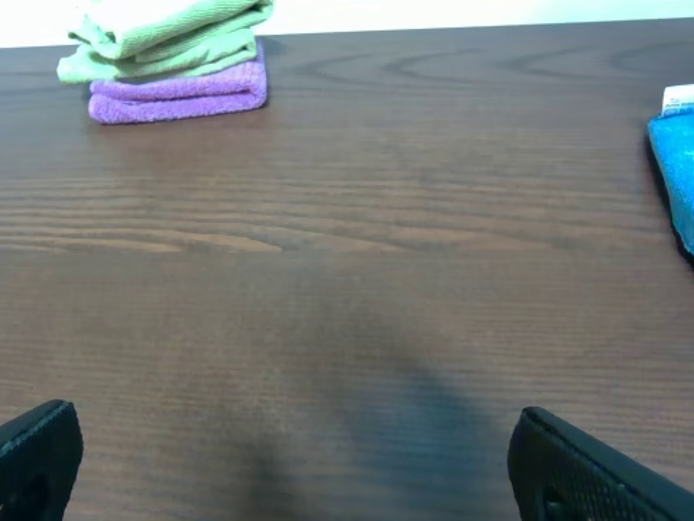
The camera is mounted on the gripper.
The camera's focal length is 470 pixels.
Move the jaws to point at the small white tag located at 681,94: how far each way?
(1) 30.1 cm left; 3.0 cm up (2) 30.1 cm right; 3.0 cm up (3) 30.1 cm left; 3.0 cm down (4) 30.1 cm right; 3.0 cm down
2

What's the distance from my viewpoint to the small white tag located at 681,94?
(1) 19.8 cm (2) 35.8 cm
2

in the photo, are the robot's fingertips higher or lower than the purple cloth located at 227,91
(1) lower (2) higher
1

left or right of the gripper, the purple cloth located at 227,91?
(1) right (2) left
2

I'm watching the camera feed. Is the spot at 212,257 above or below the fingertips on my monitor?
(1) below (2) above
2

